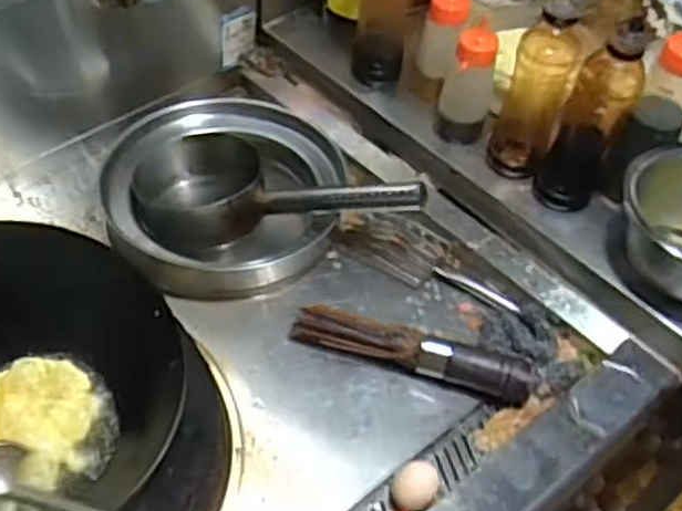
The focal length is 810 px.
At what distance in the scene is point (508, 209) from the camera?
1.00 m

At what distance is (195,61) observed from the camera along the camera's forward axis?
1.20 meters

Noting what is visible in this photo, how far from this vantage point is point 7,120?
1.27 metres

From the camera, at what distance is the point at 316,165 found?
1.05 metres

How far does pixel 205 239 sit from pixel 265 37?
33.9cm

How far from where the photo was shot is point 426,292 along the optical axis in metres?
1.00

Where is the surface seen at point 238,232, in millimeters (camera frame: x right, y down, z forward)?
(-131, -26, 1034)

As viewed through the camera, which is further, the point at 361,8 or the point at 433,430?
the point at 361,8

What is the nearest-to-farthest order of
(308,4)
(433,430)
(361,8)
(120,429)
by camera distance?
(120,429), (433,430), (361,8), (308,4)

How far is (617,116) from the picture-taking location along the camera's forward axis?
914mm

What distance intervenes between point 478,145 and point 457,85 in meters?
0.08

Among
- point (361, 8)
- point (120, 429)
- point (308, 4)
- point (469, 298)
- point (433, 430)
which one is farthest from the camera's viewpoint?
point (308, 4)

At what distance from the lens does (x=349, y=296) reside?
39.13 inches

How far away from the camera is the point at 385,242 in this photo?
1.02 m

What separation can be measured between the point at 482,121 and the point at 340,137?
21.6 cm

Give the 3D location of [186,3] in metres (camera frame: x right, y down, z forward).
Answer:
(-0.223, -0.354, 1.212)

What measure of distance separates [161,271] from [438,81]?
0.42 m

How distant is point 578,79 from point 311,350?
408 mm

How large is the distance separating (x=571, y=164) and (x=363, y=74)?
332 mm

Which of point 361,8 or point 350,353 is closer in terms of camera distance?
point 350,353

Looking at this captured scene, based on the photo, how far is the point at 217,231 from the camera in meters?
1.03

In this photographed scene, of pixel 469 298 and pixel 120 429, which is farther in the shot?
pixel 469 298

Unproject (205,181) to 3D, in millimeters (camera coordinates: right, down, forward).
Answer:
(-180, -94, 1087)
